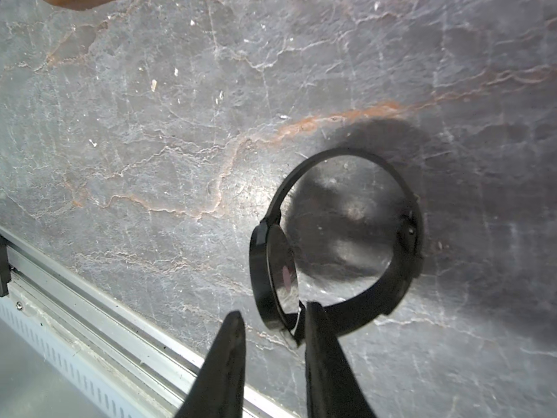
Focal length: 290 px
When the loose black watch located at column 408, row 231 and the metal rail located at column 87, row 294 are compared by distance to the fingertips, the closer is the loose black watch.
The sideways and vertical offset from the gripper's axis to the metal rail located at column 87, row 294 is 16.6 cm left and 12.3 cm down.
